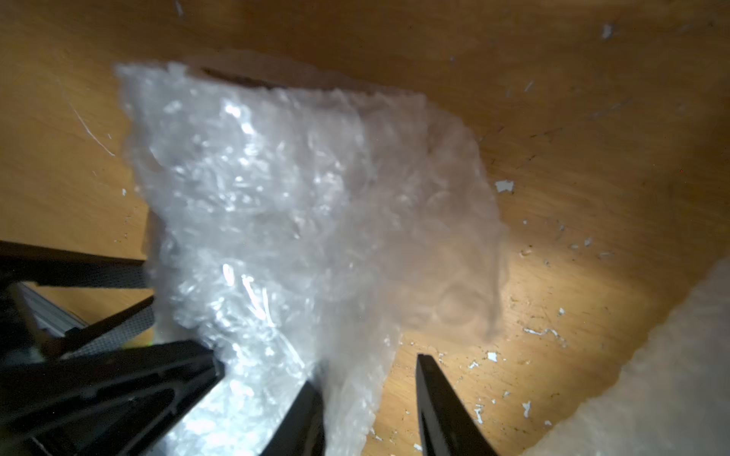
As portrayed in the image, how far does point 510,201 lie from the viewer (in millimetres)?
114

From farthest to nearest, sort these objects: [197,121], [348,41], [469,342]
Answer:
1. [469,342]
2. [348,41]
3. [197,121]

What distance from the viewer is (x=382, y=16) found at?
0.107 meters

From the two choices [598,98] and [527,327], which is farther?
[527,327]

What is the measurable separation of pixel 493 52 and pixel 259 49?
11.0 cm

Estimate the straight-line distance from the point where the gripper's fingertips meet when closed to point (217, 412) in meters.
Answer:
0.058

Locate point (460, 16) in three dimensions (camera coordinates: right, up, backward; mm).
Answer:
(36, 75, -98)

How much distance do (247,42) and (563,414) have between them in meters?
0.249

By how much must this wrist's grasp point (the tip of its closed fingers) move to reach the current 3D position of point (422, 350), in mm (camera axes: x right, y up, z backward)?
(33, -21, -63)

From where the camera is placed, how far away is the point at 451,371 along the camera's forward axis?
0.156m

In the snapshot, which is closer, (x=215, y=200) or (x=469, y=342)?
(x=215, y=200)

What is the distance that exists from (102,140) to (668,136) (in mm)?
328

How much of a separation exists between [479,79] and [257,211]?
97 millimetres

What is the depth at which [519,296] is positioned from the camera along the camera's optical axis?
0.414ft

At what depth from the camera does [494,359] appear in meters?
0.143

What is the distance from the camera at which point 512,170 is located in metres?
0.110

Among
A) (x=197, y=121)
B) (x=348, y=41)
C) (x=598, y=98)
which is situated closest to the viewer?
(x=197, y=121)

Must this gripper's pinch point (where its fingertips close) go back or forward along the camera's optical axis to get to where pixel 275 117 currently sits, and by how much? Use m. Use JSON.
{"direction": "back", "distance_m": 0.033}

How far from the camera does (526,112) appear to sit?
0.332ft

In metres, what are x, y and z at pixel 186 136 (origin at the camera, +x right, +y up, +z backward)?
(-0.044, 0.020, -0.062)

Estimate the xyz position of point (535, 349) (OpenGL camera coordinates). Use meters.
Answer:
(0.087, -0.060, -0.133)

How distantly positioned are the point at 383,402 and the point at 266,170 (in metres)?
0.183

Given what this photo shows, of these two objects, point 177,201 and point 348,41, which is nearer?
point 177,201

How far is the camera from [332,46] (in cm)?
11.7

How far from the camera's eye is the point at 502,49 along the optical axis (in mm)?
97

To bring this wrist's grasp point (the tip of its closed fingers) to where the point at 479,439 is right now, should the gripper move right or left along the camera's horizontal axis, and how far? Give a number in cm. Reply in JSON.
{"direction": "right", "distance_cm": 2.6}

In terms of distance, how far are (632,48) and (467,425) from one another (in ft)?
0.404
